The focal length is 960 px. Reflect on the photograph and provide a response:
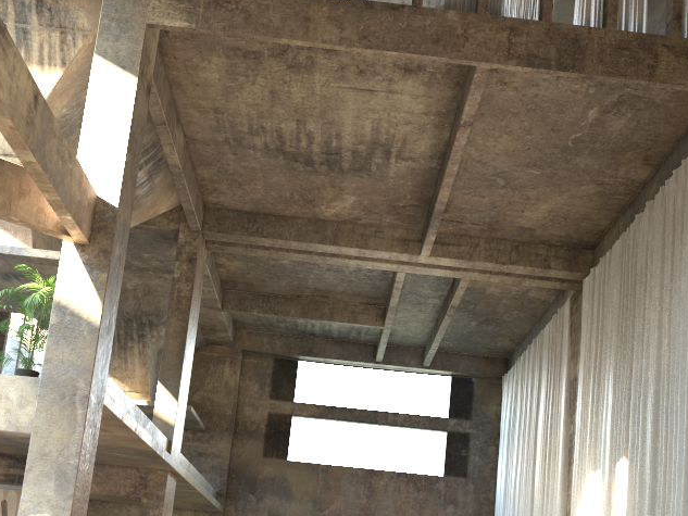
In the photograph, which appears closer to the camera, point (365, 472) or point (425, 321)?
point (425, 321)

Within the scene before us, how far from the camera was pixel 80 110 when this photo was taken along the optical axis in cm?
1501

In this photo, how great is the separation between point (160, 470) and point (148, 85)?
317 inches

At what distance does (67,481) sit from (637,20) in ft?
32.1

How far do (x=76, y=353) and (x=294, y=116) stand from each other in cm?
627

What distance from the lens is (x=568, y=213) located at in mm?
18613

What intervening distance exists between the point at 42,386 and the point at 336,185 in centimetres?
840

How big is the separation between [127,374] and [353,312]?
20.4 ft

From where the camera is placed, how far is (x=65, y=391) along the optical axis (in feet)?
37.6

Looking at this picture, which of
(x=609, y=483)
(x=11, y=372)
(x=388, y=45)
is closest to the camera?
(x=388, y=45)

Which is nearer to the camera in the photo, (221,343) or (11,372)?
(11,372)

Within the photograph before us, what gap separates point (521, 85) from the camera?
14.6 m

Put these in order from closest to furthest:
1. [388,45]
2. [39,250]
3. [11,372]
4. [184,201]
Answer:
[388,45] → [39,250] → [184,201] → [11,372]

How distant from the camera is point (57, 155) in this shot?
34.9 ft

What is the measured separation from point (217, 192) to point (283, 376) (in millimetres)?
10402

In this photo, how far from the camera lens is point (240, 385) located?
28565 mm

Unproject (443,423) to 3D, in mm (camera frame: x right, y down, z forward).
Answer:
(3009, 4934, 28322)

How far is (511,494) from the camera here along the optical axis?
24.5 meters

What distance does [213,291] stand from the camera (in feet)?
77.9

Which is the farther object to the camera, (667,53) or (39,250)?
(39,250)

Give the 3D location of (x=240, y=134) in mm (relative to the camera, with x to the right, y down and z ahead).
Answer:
(-1768, -2080, 17064)

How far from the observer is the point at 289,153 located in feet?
57.6

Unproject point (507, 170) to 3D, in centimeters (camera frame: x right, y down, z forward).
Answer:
(287, -151, 1721)
